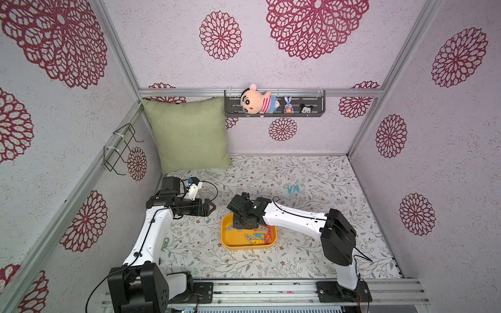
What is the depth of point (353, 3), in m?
0.71
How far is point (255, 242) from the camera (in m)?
0.88
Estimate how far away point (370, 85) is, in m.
0.95
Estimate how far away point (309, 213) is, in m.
0.53
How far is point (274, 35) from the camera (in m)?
0.79
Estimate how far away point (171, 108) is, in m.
0.94
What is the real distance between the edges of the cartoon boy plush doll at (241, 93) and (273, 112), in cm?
17.0
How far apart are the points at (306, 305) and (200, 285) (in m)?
0.42
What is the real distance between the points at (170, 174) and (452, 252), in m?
1.28
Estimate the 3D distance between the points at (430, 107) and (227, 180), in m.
0.94
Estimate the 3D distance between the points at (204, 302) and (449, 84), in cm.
116.6
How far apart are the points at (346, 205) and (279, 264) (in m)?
0.48
